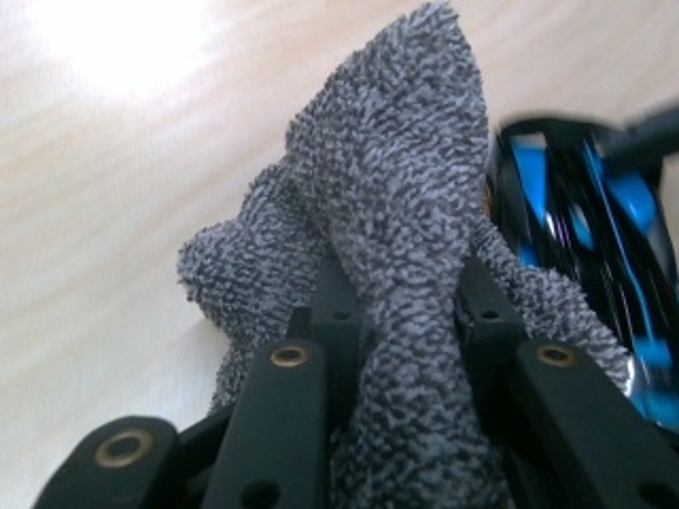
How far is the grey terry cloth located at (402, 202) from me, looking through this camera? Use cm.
Around 7.5 cm.
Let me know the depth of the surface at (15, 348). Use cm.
13.5 cm from the camera.
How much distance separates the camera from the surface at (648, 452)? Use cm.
About 4.7 cm from the camera.
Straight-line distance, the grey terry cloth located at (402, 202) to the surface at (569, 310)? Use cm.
4.0 cm or so.
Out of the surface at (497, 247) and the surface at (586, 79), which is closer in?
The surface at (497, 247) is in front.
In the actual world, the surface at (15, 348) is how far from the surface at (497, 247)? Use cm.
Around 13.6 cm.
